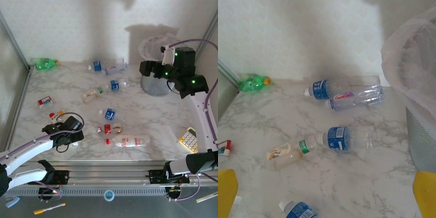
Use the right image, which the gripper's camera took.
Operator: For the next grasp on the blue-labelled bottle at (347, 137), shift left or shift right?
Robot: right
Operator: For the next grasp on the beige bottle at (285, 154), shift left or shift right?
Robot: left
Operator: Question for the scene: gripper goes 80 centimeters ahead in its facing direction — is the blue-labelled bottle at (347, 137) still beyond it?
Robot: no
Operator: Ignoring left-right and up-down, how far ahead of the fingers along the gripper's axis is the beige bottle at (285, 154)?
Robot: 33.3 centimeters
